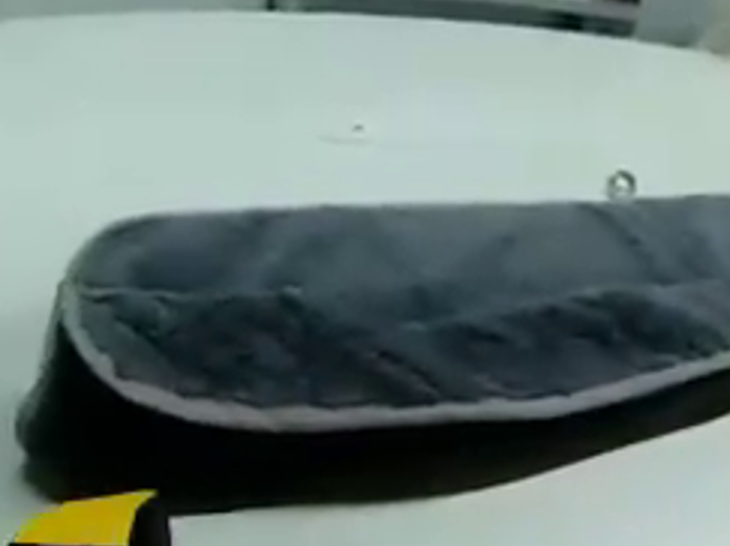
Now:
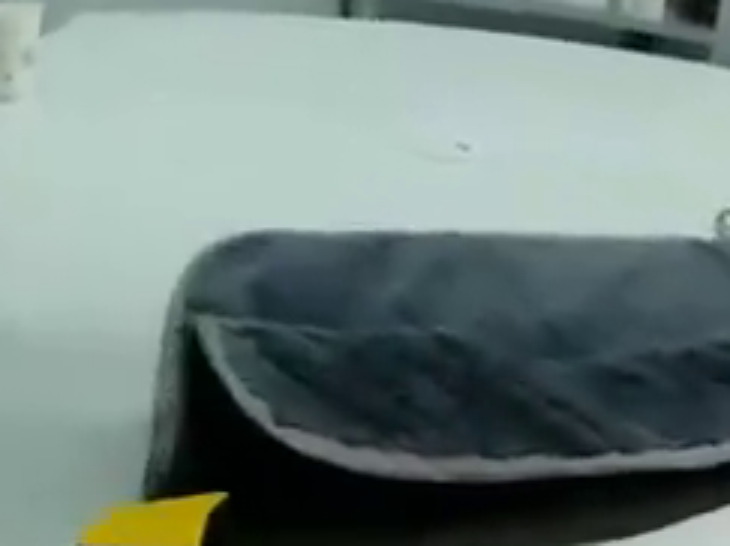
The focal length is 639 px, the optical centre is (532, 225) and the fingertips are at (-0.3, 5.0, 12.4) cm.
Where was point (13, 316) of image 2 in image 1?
out of view
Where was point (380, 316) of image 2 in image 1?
[245, 285]
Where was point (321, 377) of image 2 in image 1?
[170, 338]
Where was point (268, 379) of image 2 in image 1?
[119, 339]
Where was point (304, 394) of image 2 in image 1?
[151, 352]
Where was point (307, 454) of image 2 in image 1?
[142, 403]
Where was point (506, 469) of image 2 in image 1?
[336, 418]
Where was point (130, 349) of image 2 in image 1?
[31, 328]
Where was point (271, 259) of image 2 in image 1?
[156, 240]
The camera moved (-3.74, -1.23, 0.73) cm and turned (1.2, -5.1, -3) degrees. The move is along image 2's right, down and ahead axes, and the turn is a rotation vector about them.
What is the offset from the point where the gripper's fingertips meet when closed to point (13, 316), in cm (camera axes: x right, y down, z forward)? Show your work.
In image 1: out of view, so can't triangulate
Estimated depth ≈ 22.1 cm
Right of the camera ≈ -24.0 cm
Down from the camera ≈ 4.2 cm
From the fingertips = (right, down, depth) − fingertips = (-24.0, 4.2, 22.1) − (-0.3, 5.0, 12.4) = (-23.7, -0.8, 9.7) cm
Is that point where the fingertips would close? no
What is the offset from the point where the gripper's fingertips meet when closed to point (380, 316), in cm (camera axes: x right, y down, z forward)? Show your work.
In image 1: (245, 285)
Lens distortion: too large to triangulate
Estimated depth ≈ 27.8 cm
Right of the camera ≈ -6.8 cm
Down from the camera ≈ 4.1 cm
From the fingertips = (right, down, depth) − fingertips = (-6.8, 4.1, 27.8) − (-0.3, 5.0, 12.4) = (-6.5, -0.9, 15.4) cm
Is that point where the fingertips would close? no
